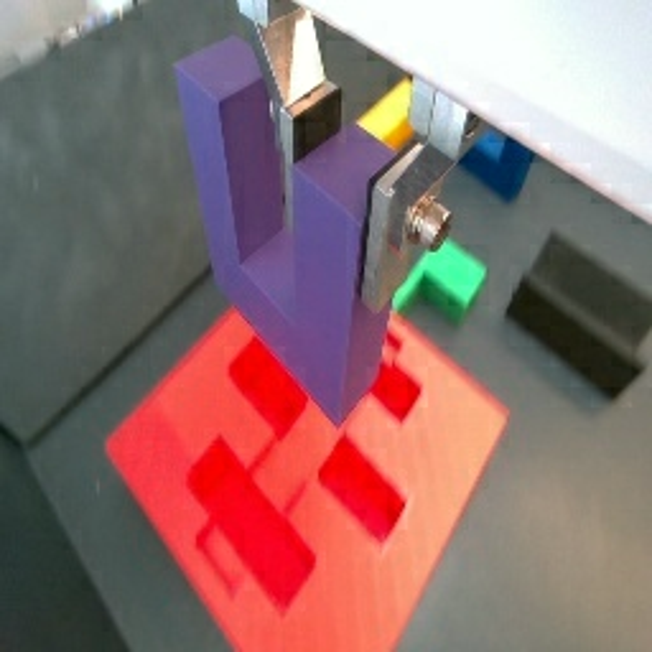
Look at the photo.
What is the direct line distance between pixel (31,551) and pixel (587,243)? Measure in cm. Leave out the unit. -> 60.6
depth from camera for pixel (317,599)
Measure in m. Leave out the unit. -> 0.266
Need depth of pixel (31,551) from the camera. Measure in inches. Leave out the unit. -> 11.4
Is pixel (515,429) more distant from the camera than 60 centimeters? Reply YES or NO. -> NO
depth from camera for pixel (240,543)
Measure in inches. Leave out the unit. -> 11.8
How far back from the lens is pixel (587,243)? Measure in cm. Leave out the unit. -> 48.2
